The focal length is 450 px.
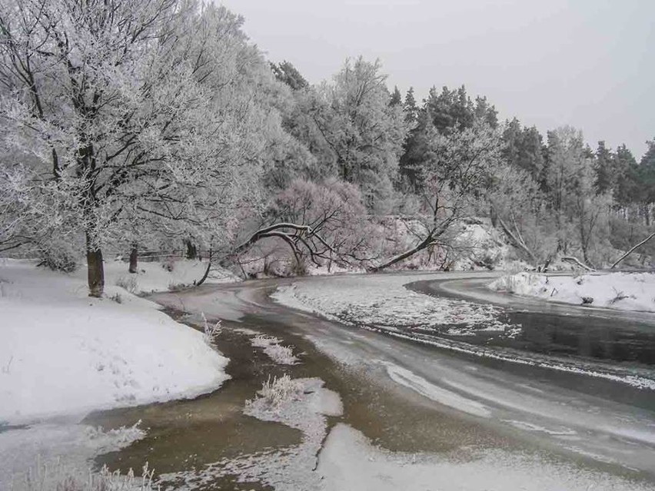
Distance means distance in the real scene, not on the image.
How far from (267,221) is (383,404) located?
27237mm

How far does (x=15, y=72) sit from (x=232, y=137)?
212 inches

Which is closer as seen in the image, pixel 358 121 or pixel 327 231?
pixel 327 231

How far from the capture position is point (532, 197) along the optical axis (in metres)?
62.3

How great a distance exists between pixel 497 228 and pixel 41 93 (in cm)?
5441

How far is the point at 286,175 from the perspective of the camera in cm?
3653

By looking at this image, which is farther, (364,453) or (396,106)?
(396,106)

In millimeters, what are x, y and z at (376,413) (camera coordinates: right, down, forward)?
(774, 2671, 7211)

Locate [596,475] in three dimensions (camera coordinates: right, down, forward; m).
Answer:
(3.12, 2.66, 5.27)

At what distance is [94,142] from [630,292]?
20.4 meters

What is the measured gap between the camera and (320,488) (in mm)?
4957

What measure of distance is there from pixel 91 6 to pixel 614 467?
13439 mm

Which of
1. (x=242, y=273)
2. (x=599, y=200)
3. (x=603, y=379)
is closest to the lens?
(x=603, y=379)

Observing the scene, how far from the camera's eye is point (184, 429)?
638cm

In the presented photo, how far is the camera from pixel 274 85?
38.8m

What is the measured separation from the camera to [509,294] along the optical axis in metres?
23.3

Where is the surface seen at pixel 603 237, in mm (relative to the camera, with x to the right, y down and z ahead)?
(32909, -1010, 54281)

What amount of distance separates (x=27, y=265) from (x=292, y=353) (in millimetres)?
12642

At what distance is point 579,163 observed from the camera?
5466 cm

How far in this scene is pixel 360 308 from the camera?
17.8 m

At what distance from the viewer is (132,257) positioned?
22.7 meters

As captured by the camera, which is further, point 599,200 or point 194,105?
point 599,200

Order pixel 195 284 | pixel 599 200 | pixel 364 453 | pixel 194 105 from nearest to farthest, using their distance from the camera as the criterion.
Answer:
pixel 364 453 → pixel 194 105 → pixel 195 284 → pixel 599 200
